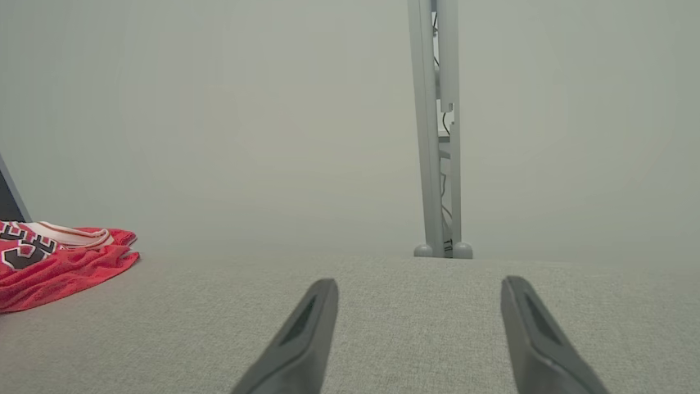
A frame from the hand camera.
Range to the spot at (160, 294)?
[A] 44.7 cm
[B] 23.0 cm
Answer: A
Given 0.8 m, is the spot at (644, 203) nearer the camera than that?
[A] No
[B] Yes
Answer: B
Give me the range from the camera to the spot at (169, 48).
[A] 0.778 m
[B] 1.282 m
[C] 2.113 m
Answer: A
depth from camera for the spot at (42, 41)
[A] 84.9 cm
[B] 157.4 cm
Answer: A
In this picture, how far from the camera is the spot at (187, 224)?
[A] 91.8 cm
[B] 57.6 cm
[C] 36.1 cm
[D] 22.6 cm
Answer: A
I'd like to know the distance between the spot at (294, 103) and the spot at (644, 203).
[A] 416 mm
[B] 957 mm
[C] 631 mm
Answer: C
